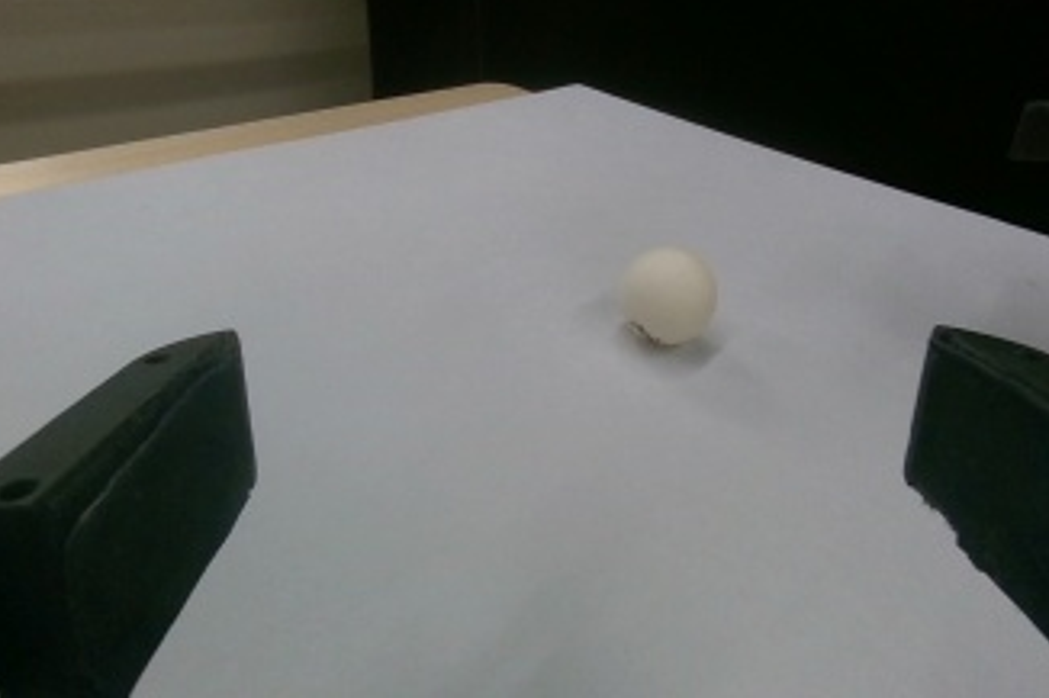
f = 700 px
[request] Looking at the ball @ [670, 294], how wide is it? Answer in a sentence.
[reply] To fit around the ball @ [670, 294], the fingers should spread 3.8 centimeters.
